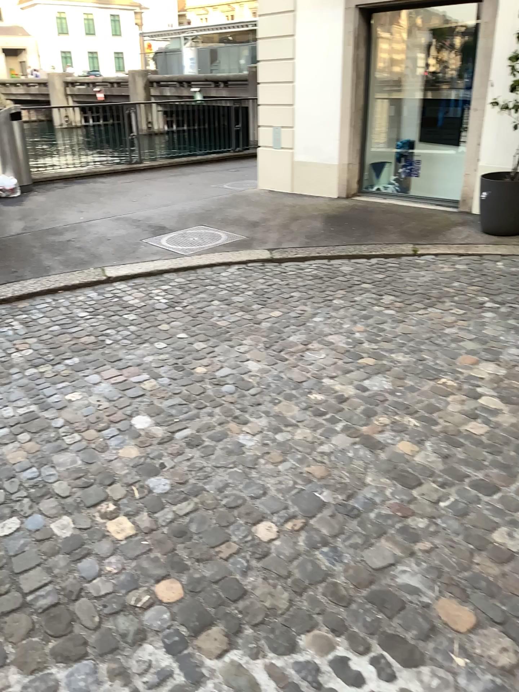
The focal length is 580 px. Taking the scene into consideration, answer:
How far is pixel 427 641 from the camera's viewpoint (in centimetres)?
162

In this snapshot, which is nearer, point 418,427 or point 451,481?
point 451,481

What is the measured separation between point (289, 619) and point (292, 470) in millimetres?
739

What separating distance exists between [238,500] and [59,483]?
77 centimetres

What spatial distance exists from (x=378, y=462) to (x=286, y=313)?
184 cm

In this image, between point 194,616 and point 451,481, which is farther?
point 451,481

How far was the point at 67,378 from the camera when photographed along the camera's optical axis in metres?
3.33

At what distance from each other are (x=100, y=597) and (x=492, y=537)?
1.31 meters

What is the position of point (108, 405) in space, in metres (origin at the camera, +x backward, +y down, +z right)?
(-3.00, 0.32, -0.79)

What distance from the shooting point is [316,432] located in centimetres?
264

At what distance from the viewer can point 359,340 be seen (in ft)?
11.8

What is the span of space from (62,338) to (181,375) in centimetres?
114

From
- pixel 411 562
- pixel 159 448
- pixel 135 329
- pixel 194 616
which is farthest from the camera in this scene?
pixel 135 329

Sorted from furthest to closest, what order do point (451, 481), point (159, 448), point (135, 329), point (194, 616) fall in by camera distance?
point (135, 329) > point (159, 448) > point (451, 481) > point (194, 616)

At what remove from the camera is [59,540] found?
2.08m

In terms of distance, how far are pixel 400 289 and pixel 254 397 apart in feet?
6.42

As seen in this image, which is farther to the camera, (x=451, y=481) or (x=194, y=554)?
(x=451, y=481)

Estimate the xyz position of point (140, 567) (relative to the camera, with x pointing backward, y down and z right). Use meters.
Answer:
(-1.94, 0.75, -0.40)

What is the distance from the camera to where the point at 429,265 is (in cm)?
498

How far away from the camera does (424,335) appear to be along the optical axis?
11.8 ft

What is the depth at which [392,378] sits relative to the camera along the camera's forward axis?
3.10 metres

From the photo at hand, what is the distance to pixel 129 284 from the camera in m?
4.97

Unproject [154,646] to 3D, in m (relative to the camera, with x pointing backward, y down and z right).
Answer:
(-1.65, 0.86, -0.30)
